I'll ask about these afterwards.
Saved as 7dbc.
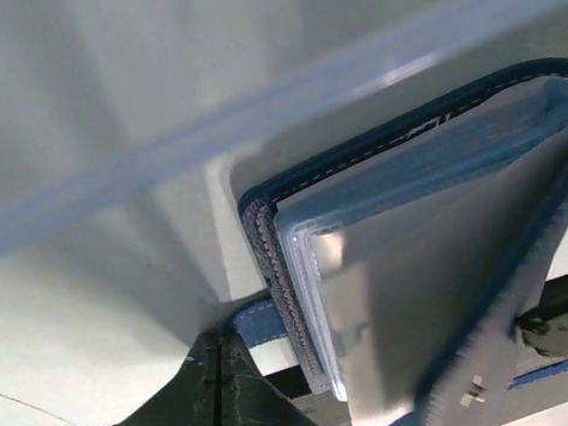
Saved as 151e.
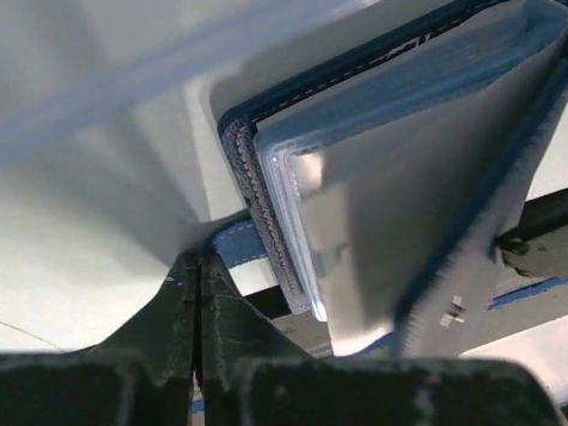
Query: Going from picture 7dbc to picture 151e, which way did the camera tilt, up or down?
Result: down
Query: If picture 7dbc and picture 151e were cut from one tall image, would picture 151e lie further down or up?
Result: down
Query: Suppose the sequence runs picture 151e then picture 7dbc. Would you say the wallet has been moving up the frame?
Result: no
